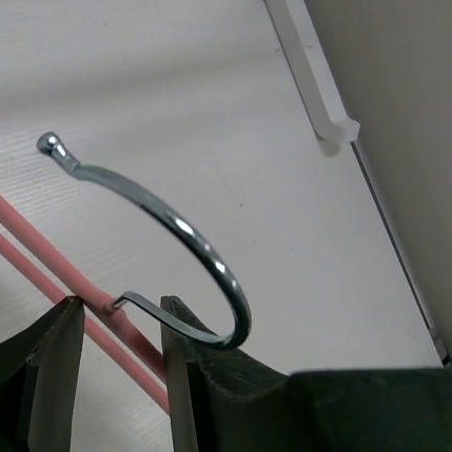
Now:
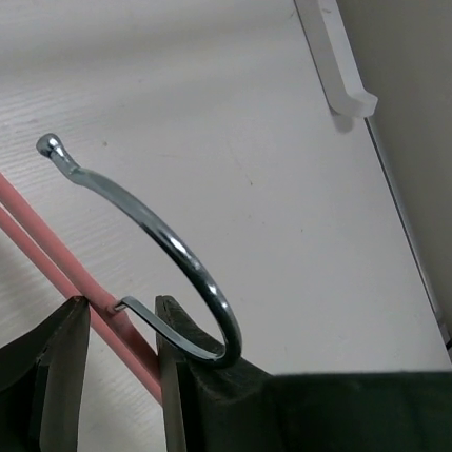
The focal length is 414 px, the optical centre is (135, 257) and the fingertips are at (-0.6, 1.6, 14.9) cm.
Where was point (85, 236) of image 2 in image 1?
[86, 254]
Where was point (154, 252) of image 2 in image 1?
[151, 268]
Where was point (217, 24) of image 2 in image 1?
[208, 61]
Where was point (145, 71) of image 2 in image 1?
[142, 104]
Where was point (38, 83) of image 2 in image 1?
[43, 118]
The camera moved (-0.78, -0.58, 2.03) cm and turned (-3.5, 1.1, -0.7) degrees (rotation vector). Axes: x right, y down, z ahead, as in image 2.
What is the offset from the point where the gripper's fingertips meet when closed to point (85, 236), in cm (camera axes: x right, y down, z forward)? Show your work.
Match in image 1: (86, 254)
Lens distortion: small
Corrected for the turn = (86, 254) rotated by (3.5, -1.1, 0.7) degrees = (78, 228)
Disparity in y = 228 - 236 = -8 px, too small to triangulate
Depth ≈ 24.9 cm
Right of the camera = (x - centre x) * depth / focal length = (85 - 135) * 24.9 / 414 = -3.0 cm
Down from the camera = (y - centre y) * depth / focal length = (236 - 257) * 24.9 / 414 = -1.3 cm
Offset = (right, down, depth) - fingertips = (-3.0, -1.3, 24.9) - (-0.6, 1.6, 14.9) = (-2.4, -2.9, 10.0) cm
Between the fingers? no
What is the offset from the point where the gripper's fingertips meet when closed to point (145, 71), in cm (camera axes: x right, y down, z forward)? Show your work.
Match in image 1: (142, 104)
Lens distortion: small
Corrected for the turn = (142, 104) rotated by (3.5, -1.1, 0.7) degrees = (136, 75)
Disparity in x = 136 - 145 = -9 px, too small to triangulate
Depth ≈ 28.2 cm
Right of the camera = (x - centre x) * depth / focal length = (145 - 135) * 28.2 / 414 = 0.7 cm
Down from the camera = (y - centre y) * depth / focal length = (71 - 257) * 28.2 / 414 = -12.7 cm
Offset = (right, down, depth) - fingertips = (0.7, -12.7, 28.2) - (-0.6, 1.6, 14.9) = (1.3, -14.3, 13.3) cm
Between the fingers? no
